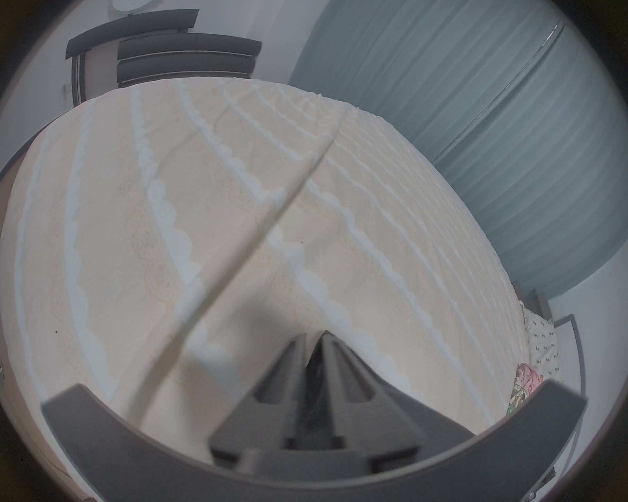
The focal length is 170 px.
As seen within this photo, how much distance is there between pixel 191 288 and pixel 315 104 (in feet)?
1.66

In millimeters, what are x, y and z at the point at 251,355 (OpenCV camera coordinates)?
(-35, 59, 84)

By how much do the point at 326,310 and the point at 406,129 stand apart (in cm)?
152.6

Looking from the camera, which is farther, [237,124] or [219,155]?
[237,124]

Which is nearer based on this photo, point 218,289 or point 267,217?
point 218,289

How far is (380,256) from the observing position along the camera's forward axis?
170 mm

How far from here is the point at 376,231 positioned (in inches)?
7.35

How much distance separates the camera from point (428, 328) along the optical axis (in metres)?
0.15

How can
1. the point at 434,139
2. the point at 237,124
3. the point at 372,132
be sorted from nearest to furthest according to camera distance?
the point at 237,124 → the point at 372,132 → the point at 434,139

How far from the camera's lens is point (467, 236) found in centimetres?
42.2

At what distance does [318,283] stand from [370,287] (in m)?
0.05

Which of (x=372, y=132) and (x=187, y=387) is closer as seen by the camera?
(x=187, y=387)

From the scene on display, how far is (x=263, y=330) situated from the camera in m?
0.09

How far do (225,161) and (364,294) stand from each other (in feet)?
0.59

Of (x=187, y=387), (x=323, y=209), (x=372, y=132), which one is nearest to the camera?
(x=187, y=387)

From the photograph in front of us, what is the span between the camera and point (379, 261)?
16.4 centimetres

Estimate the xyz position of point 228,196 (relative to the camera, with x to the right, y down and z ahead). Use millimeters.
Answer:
(-68, -44, 125)

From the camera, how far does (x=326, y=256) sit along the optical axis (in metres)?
0.14

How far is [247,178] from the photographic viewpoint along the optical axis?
14.4cm

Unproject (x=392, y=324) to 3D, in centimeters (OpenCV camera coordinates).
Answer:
(7.0, 6.5, 13.5)

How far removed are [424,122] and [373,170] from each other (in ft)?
4.16

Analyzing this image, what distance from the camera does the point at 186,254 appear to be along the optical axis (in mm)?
91
